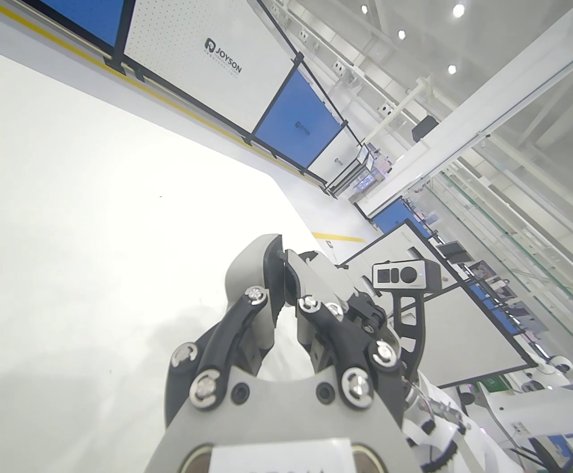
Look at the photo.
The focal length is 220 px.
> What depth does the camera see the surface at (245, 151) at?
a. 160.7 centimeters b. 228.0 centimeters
b.
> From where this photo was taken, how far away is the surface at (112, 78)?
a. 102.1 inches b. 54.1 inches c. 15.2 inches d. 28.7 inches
b.
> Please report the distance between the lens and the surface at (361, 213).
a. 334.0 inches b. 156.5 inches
b.
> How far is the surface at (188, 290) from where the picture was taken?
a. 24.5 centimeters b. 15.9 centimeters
a.
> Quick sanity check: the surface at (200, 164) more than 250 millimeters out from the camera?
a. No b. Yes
b.
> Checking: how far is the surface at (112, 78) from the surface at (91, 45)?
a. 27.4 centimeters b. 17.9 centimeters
a.
